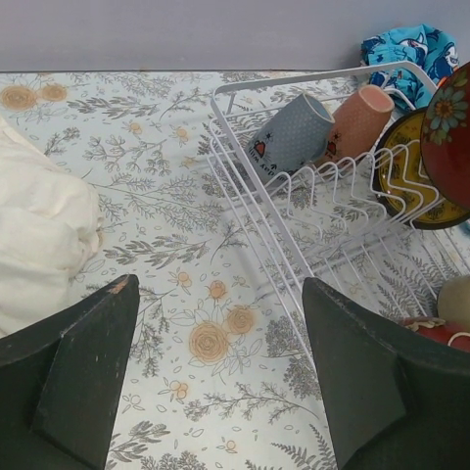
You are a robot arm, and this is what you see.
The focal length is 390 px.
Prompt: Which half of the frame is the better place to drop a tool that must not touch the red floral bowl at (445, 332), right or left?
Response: Left

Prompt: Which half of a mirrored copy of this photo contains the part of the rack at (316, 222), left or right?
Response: Left

